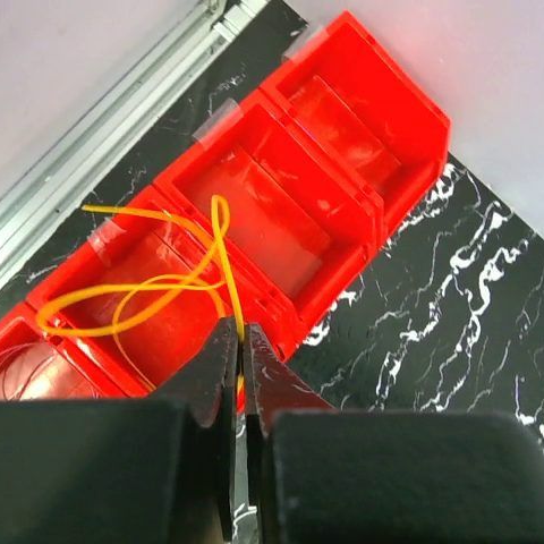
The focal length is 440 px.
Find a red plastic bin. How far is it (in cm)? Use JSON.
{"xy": [342, 87], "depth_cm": 44.6}
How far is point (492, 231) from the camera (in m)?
0.495
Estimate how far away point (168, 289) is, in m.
0.395
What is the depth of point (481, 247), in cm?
48.9
